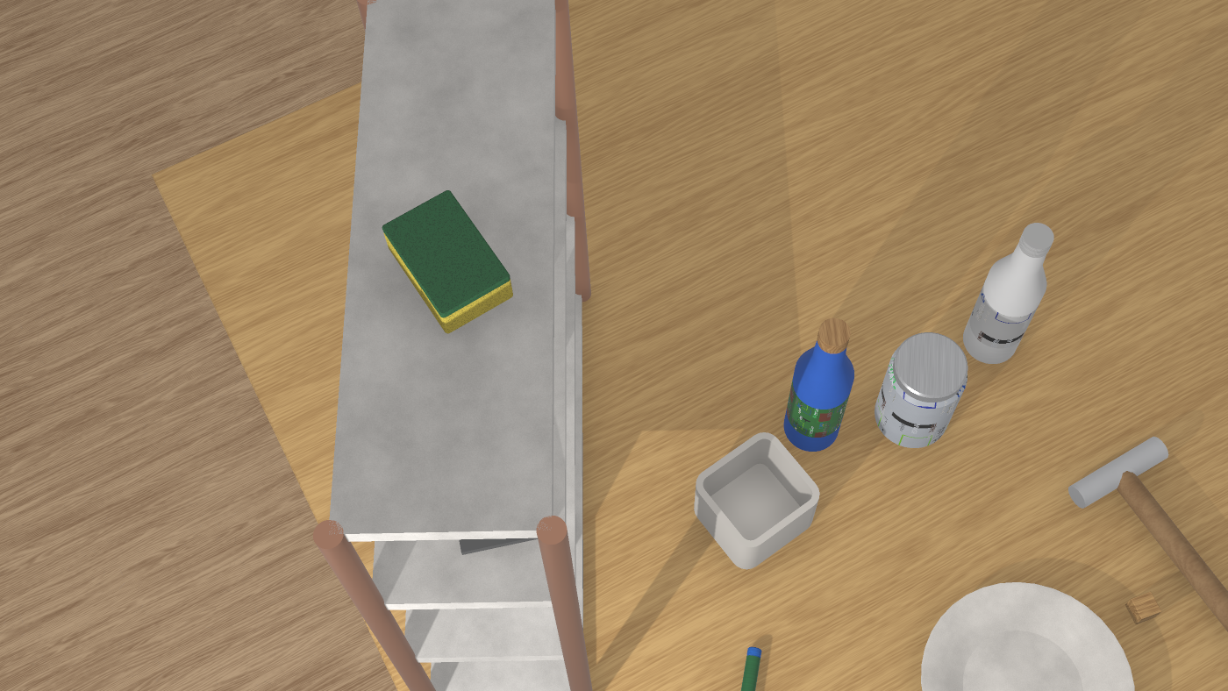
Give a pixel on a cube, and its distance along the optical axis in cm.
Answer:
(1143, 608), 150.6 cm

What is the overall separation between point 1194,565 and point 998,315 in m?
0.320

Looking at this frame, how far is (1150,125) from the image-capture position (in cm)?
178.3

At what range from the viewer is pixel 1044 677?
1.496 meters

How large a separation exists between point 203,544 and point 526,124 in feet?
4.678

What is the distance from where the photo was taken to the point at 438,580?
1184 millimetres

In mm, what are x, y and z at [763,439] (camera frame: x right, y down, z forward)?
(154, 97, 1542)

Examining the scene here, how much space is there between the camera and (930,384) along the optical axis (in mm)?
1496

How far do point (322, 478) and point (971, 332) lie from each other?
0.722 m

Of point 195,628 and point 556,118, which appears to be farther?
point 195,628

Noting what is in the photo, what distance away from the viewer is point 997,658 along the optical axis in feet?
4.938

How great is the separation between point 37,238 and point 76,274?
0.363 ft

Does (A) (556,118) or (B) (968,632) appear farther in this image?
(B) (968,632)

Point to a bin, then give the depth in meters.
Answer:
(755,500), 1.585 meters

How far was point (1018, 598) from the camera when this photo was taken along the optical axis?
1.518 meters

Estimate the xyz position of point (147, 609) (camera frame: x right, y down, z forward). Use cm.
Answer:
(-72.6, 41.1, 232.7)

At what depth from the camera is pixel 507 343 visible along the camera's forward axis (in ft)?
3.550

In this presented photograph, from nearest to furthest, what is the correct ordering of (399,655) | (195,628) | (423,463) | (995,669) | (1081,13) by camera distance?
(423,463)
(399,655)
(995,669)
(1081,13)
(195,628)

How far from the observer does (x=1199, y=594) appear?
1.523 meters
